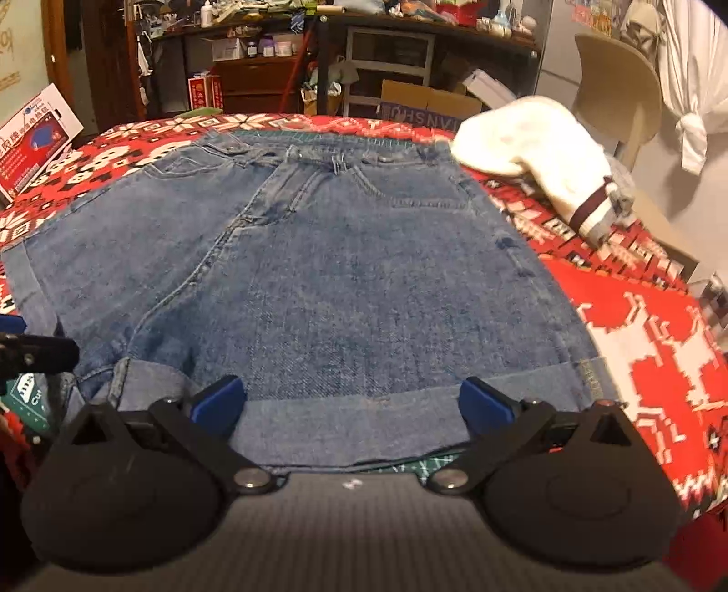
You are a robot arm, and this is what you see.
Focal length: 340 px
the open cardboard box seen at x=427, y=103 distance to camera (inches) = 51.8
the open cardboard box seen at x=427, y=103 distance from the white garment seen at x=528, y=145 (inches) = 47.2
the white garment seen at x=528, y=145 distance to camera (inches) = 13.4
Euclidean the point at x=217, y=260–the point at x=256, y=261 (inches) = 1.1
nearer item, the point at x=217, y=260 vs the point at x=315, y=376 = point at x=315, y=376
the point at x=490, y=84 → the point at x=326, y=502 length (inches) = 63.3
